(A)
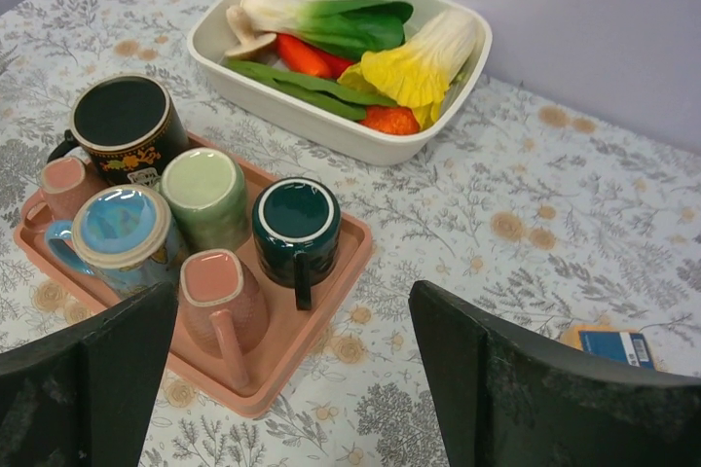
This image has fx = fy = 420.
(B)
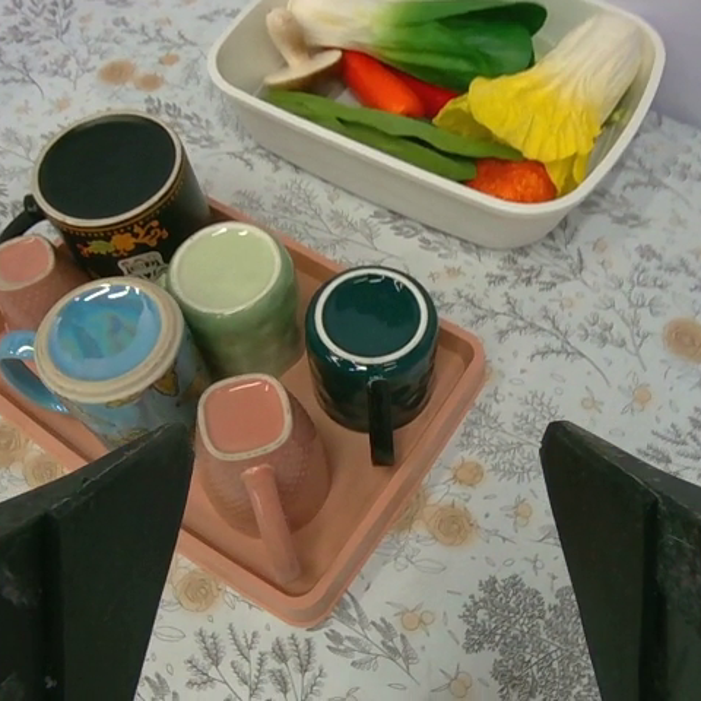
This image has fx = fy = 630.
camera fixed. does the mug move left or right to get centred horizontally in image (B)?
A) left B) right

B)

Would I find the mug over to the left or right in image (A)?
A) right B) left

B)

